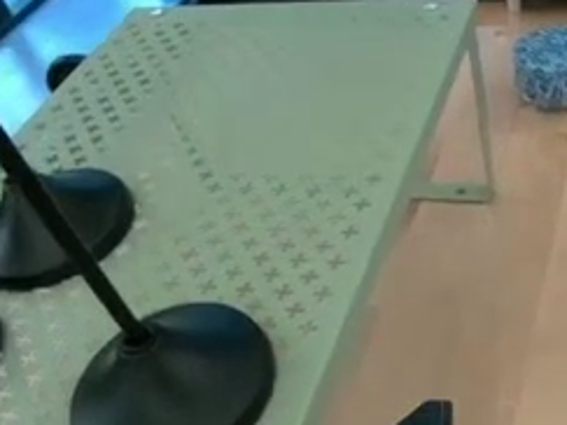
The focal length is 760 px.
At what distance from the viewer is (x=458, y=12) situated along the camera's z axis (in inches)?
16.05

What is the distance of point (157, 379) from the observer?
9.85 inches

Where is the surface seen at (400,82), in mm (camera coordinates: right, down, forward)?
(57, -63, 373)

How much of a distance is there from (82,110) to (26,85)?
8.374 ft

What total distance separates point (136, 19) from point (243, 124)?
155mm

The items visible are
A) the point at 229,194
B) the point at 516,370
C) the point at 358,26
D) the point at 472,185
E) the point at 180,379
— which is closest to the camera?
the point at 180,379

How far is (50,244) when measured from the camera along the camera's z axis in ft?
1.098

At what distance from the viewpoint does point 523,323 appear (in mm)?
411

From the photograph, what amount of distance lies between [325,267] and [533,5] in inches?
18.26

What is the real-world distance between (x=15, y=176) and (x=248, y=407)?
0.095 metres

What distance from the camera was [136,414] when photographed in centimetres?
24.8

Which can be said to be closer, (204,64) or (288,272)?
(288,272)

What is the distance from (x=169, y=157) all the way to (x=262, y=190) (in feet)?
0.199

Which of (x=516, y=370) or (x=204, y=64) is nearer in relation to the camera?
(x=516, y=370)

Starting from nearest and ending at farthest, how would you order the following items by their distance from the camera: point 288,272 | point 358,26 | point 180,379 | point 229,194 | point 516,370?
point 180,379 → point 288,272 → point 229,194 → point 516,370 → point 358,26

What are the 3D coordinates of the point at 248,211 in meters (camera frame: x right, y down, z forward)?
(-0.013, 0.000, 0.333)

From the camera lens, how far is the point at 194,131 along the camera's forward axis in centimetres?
39.1

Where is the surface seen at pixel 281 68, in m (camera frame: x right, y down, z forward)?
(0.001, -0.074, 0.413)

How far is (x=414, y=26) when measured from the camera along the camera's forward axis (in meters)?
0.409

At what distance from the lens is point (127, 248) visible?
0.337m

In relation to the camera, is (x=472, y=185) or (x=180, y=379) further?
(x=472, y=185)

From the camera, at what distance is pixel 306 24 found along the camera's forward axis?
0.443m

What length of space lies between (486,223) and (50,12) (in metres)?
3.060
